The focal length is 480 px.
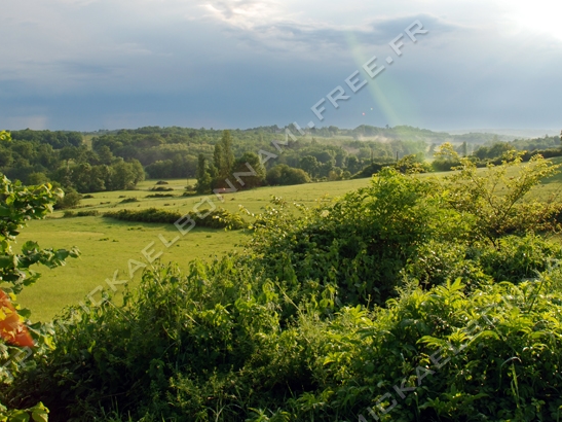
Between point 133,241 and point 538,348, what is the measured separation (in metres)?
18.8

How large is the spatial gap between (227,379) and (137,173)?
148ft

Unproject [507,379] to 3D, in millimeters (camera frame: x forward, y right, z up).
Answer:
(3113, 1507, -1120)

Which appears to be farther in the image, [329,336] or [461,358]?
[329,336]

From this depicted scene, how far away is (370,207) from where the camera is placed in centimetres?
757

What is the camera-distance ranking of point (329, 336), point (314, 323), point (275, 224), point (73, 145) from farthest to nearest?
point (73, 145), point (275, 224), point (314, 323), point (329, 336)

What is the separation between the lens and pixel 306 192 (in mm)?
31361

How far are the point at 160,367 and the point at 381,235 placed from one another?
14.2 feet

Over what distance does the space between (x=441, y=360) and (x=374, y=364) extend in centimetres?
48

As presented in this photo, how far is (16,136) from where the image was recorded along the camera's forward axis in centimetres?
3861

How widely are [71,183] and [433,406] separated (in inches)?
1507

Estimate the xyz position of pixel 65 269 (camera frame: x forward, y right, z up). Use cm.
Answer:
(1310, -578, -156)

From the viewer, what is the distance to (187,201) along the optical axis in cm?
3305

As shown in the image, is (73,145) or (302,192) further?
(73,145)

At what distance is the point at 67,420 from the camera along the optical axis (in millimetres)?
4048

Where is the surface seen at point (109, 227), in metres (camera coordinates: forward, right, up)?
(24.78, -8.73, -0.86)

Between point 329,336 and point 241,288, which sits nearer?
point 329,336

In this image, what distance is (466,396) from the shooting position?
114 inches

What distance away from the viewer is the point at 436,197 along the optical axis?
780cm

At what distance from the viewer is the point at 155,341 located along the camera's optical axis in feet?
14.3

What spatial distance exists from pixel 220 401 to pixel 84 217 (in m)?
27.4

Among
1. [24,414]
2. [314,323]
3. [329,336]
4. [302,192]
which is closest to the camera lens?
[24,414]

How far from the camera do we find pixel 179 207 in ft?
95.6
